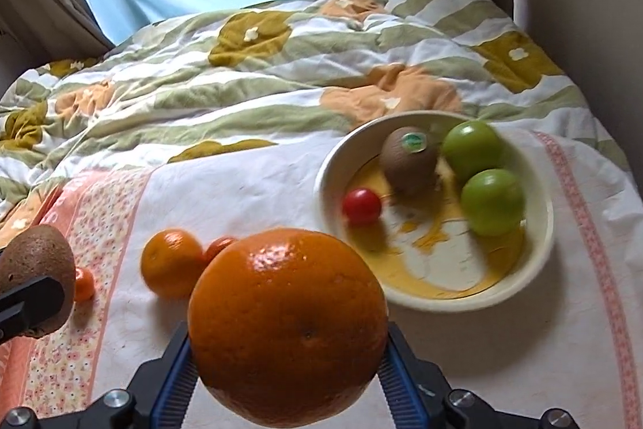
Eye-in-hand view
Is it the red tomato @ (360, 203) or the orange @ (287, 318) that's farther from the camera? the red tomato
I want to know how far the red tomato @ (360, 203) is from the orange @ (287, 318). 201 millimetres
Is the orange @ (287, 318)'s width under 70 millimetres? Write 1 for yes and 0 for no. 1
